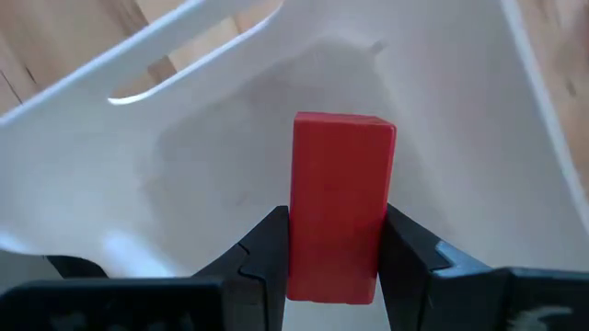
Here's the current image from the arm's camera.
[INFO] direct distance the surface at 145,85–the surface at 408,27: 0.132 meters.
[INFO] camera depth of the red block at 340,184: 0.084 meters.
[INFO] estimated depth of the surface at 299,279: 0.090 meters.
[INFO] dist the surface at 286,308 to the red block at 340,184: 0.118 meters.
